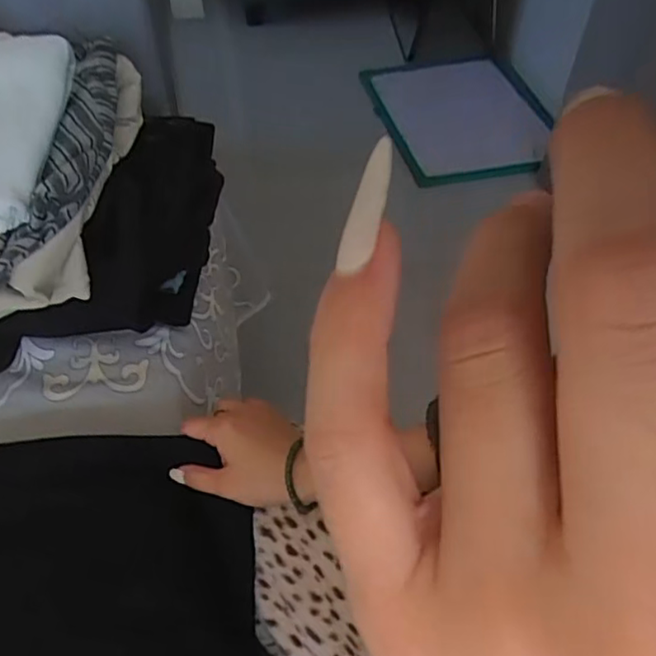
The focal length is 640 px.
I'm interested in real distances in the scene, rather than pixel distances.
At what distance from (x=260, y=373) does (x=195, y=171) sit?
748 millimetres

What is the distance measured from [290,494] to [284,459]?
0.094ft

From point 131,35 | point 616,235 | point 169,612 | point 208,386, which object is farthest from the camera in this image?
point 131,35

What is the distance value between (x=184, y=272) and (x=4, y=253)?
20.8 cm

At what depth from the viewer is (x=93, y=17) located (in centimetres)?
81.0

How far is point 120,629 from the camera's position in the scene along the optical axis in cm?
47.6

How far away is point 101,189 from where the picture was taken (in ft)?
1.928

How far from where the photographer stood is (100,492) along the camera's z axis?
54.6cm

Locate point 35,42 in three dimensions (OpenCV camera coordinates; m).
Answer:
(-0.267, -0.259, 0.568)

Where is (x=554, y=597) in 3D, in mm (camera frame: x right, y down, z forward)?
(31, 37, 90)

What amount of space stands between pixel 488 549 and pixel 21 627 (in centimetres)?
50.1

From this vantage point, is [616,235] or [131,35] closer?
[616,235]

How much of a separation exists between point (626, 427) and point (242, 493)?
17.92 inches

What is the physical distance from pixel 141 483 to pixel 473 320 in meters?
0.503

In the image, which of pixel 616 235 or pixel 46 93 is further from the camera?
pixel 46 93

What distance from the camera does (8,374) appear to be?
0.626 m

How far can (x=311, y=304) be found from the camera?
131.8 centimetres

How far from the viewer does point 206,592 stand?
1.687 ft

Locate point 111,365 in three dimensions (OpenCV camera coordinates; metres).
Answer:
(-0.216, 0.037, 0.623)

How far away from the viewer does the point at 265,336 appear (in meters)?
1.332

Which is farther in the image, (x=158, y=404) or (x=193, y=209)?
(x=193, y=209)

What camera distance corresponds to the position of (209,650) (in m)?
0.483

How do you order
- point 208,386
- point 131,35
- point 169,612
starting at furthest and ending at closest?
point 131,35 > point 208,386 > point 169,612
